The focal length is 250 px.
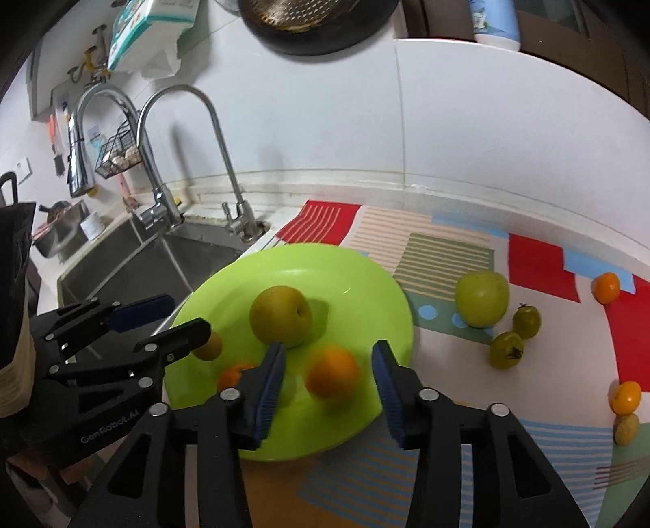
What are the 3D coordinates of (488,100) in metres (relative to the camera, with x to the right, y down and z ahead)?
(0.181, -0.203, 0.185)

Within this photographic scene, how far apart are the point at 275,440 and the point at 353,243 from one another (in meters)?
0.233

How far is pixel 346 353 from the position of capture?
155 mm

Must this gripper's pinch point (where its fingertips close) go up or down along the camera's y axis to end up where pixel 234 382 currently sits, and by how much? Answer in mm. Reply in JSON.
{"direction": "down", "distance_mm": 30}

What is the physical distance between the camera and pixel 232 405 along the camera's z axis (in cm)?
7.0

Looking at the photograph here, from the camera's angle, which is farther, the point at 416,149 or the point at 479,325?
the point at 416,149

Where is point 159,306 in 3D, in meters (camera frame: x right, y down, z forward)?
(-0.127, 0.020, 0.157)

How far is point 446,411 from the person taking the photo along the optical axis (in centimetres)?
6.5

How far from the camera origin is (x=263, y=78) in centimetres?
28.1

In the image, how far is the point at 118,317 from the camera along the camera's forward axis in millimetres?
126

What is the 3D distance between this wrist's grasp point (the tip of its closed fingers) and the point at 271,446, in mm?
78

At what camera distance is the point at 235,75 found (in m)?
0.289

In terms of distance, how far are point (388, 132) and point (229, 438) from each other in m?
0.339

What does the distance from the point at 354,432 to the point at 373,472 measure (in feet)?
0.113

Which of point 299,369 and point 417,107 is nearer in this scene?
point 299,369

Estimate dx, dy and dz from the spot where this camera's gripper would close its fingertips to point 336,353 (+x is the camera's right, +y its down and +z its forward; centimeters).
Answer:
(0.4, 1.0, 2.4)

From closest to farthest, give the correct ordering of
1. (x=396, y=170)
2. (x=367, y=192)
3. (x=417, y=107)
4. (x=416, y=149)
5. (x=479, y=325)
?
1. (x=479, y=325)
2. (x=417, y=107)
3. (x=416, y=149)
4. (x=396, y=170)
5. (x=367, y=192)

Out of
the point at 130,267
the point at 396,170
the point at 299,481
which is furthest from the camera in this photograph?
the point at 130,267

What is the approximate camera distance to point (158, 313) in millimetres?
156

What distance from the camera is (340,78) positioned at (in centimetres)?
24.7

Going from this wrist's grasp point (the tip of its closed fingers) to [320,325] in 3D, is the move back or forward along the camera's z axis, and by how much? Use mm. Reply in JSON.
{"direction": "forward", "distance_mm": 85}

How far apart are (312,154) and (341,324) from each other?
27.1cm

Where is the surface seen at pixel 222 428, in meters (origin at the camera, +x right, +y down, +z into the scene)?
(-0.031, 0.043, 0.059)

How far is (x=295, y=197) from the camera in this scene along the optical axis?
1.315 ft

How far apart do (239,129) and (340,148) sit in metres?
0.199

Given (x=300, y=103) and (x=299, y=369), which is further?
(x=300, y=103)
